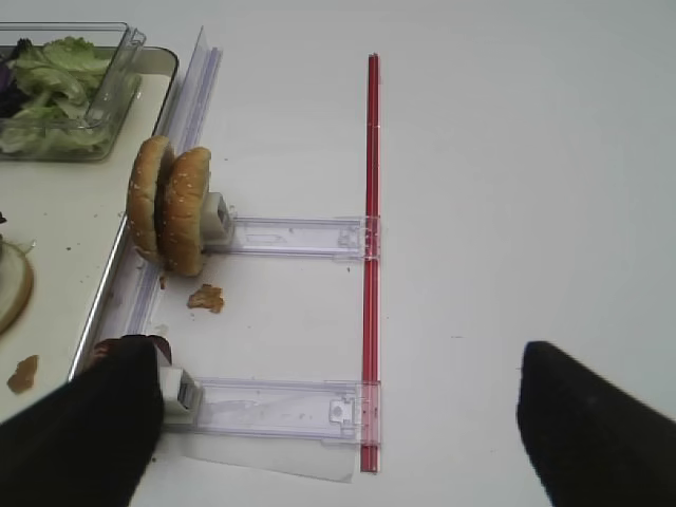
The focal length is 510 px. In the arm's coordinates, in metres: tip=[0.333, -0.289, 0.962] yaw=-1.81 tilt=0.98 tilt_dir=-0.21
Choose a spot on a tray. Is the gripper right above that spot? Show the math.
Tray: pixel (61, 208)
Where the gripper would land: below the image
Error right in the image ≈ -0.234 m
Error up in the image ≈ 0.218 m
Image right, in the arm's axes = (cos(yaw), sin(yaw)) = (cos(-1.81), sin(-1.81)) = (-0.237, -0.972)
Image up, in the arm's axes = (-sin(yaw), cos(yaw)) = (0.972, -0.237)
Move = error right × image right + error up × image up = -0.234 × (-0.237, -0.972) + 0.218 × (0.972, -0.237) = (0.267, 0.176) m
New position = tip + move = (0.333, -0.289) + (0.267, 0.176) = (0.600, -0.113) m
Length of the move = √(0.267² + 0.176²) = 0.320 m
Lined up (within 0.02 m)? 0.320 ≥ 0.02, so no
